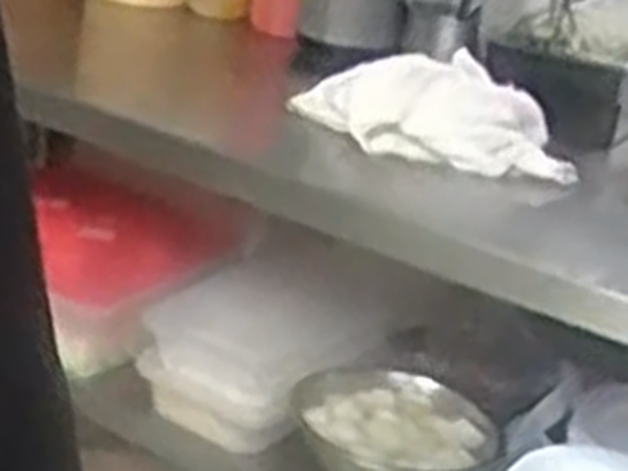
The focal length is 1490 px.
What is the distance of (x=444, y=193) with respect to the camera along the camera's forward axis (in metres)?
1.54

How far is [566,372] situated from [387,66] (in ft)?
1.37

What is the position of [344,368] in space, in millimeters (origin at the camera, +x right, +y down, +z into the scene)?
(32, 145, 1643)

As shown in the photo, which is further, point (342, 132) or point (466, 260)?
point (342, 132)

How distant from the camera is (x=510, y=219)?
152.5 centimetres

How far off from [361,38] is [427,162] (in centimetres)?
31.7

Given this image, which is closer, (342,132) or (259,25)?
(342,132)

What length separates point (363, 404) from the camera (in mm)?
1617

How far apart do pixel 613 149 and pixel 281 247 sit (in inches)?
16.07

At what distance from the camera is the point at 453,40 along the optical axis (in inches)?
70.53

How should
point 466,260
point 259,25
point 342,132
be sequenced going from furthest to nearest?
1. point 259,25
2. point 342,132
3. point 466,260

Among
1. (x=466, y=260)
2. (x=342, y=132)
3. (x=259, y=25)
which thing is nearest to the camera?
(x=466, y=260)

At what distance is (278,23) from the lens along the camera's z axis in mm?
1880

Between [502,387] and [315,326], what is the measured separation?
9.66 inches

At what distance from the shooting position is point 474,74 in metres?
1.63

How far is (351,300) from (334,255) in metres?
0.07

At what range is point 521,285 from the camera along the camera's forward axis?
1.30 meters

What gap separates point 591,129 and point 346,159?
311 mm

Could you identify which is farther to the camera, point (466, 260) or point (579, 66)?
point (579, 66)

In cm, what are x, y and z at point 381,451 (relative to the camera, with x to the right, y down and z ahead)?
(6.9, 22.2, 154.9)

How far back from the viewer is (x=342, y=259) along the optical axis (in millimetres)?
1828

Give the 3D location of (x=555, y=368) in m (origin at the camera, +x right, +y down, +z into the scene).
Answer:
(0.276, 0.153, 1.758)

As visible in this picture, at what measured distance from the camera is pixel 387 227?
1.41 meters
